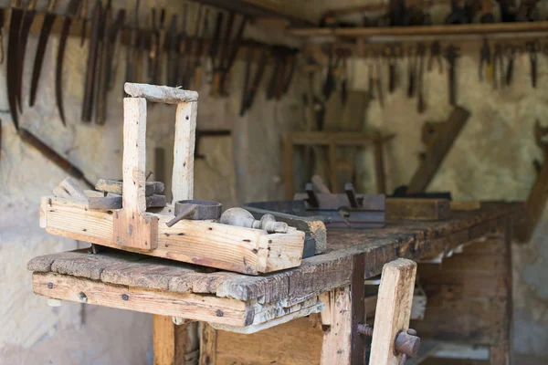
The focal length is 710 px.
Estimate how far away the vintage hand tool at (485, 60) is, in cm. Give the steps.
Edges: (486, 39), (486, 79)
Physical size parallel to the image plane: about 33.1 cm
Apparent size = 79 - 39 = 40 px
Depth = focal length * physical size / apparent size = 710 * 33.1 / 40 = 587.5 cm
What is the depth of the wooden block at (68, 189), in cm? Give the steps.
Edges: (52, 192), (88, 200)
Physical size parallel to the image plane: about 12.2 cm
Apparent size = sqrt((88 - 52)^2 + (200 - 192)^2) = 37 px
Depth = focal length * physical size / apparent size = 710 * 12.2 / 37 = 234.1 cm
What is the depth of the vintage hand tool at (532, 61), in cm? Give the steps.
Edges: (530, 41), (536, 86)
Physical size parallel to the image plane: about 36.8 cm
Apparent size = sqrt((536 - 530)^2 + (86 - 41)^2) = 45 px
Depth = focal length * physical size / apparent size = 710 * 36.8 / 45 = 580.6 cm
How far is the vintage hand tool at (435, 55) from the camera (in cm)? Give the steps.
Edges: (434, 41), (430, 70)
Physical size parallel to the image plane: about 24.8 cm
Apparent size = sqrt((434 - 430)^2 + (70 - 41)^2) = 29 px
Depth = focal length * physical size / apparent size = 710 * 24.8 / 29 = 607.2 cm
